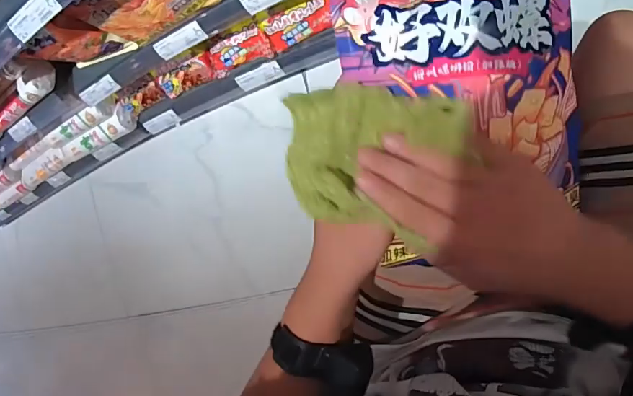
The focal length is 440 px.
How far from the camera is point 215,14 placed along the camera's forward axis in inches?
25.34

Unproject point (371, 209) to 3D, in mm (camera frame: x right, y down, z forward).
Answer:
(38, 8, 310)

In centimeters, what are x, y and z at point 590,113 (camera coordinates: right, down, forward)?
(24.9, -7.7, 34.4)

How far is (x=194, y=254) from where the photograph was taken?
3.667 feet

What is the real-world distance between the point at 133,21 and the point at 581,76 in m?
0.602

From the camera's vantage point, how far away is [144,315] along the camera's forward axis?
4.091 feet

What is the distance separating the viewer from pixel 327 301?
0.347m

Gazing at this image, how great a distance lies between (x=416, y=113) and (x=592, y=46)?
0.225m

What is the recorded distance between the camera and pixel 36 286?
143.1 centimetres

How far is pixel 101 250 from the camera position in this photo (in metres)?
1.295

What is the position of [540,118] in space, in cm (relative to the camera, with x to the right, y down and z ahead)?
(16.1, -5.7, 28.7)

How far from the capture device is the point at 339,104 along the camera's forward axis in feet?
1.006

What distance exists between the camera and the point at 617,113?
1.091 feet

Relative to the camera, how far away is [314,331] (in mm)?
353
